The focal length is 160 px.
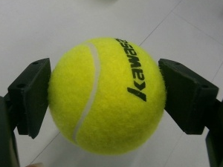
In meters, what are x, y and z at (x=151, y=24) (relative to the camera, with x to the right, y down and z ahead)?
(0.052, -0.080, 0.222)

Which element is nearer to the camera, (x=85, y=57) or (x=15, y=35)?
(x=85, y=57)

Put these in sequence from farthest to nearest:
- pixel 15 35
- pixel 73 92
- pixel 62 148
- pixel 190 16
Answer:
pixel 190 16 > pixel 15 35 > pixel 62 148 > pixel 73 92

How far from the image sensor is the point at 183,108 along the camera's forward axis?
0.279ft

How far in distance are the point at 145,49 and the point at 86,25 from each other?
0.078 meters

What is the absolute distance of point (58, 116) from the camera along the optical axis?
7.1cm

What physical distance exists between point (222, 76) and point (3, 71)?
0.824 feet

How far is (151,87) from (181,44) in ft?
0.580

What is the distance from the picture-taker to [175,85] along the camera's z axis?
91 millimetres

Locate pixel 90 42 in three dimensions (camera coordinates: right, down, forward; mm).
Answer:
(-10, -19, 73)

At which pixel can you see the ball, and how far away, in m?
(107, 95), 0.060 m

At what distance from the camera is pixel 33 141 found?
0.135m

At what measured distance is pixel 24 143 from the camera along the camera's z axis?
133mm

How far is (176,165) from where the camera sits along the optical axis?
15.5 cm

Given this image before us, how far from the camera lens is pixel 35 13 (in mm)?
191

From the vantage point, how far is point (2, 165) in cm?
4.1

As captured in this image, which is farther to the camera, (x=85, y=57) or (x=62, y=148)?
(x=62, y=148)
